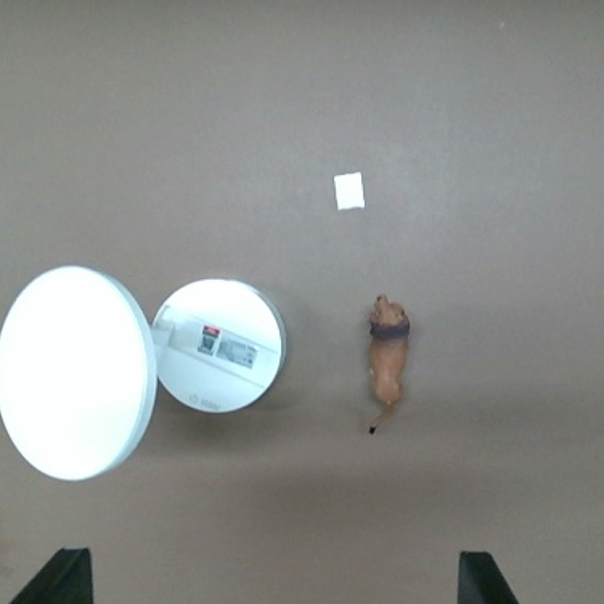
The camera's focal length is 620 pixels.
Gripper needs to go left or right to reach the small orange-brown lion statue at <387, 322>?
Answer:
right
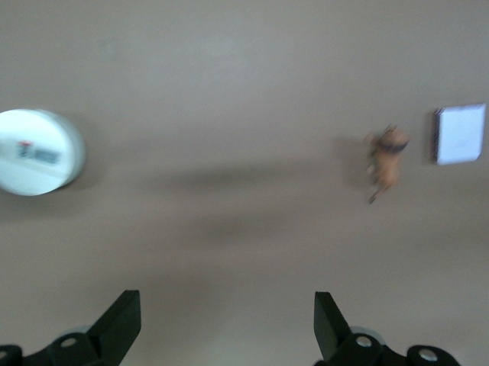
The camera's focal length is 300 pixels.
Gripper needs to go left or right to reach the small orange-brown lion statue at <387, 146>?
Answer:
right
